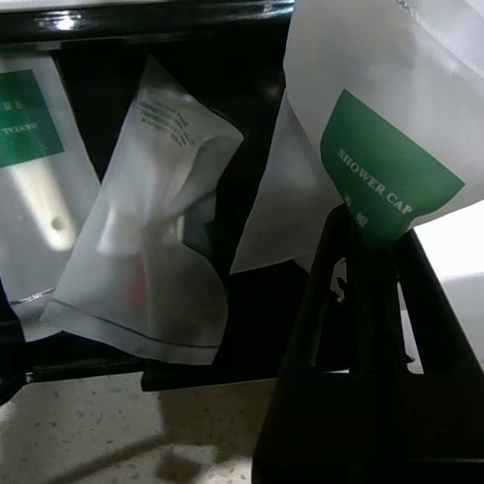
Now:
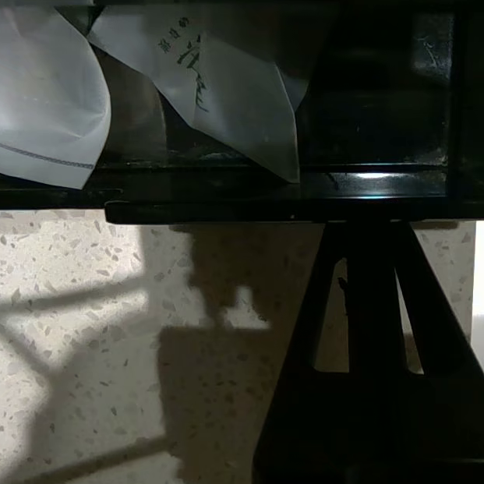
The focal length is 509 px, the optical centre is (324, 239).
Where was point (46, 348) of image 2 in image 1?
hidden
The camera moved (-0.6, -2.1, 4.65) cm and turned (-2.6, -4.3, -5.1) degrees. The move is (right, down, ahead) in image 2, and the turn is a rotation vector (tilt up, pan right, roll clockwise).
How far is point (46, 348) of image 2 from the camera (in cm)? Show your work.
Match in image 1: hidden, so can't triangulate
Depth ≈ 17.3 cm
